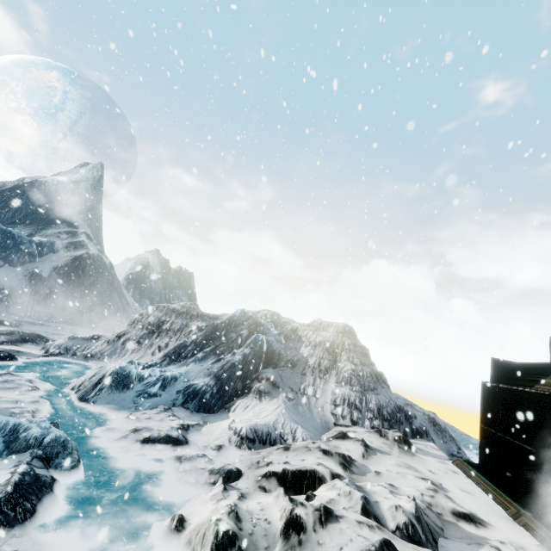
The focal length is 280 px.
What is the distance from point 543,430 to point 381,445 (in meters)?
4.48

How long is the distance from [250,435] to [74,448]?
5065 millimetres

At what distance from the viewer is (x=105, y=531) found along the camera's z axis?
489 centimetres

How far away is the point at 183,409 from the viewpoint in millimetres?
11258

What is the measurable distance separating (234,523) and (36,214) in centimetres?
6163

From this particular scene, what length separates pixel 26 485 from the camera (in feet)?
15.7

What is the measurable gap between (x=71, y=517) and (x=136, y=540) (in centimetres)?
129

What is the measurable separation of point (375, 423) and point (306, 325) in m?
7.93

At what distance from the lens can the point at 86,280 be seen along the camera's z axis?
37719mm

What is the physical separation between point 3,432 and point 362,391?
12676mm

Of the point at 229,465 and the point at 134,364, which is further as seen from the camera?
the point at 134,364

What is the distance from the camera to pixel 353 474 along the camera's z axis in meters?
7.03

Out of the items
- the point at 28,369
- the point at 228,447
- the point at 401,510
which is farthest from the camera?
the point at 28,369

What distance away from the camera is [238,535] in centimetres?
459

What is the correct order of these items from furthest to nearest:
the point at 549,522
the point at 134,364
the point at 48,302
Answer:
the point at 48,302 → the point at 134,364 → the point at 549,522

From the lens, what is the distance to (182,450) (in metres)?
8.13

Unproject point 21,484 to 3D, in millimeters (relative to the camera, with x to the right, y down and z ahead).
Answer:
(-4339, 3561, 4699)

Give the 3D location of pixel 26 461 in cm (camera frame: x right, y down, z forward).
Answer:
(-496, 369, 548)

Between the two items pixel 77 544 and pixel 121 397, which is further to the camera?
pixel 121 397

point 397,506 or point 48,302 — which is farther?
point 48,302

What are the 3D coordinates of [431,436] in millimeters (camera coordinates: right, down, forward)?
(7449, 7695, 13133)

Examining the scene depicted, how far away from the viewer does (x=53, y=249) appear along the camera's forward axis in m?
40.2

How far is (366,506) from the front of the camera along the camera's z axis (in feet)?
16.6
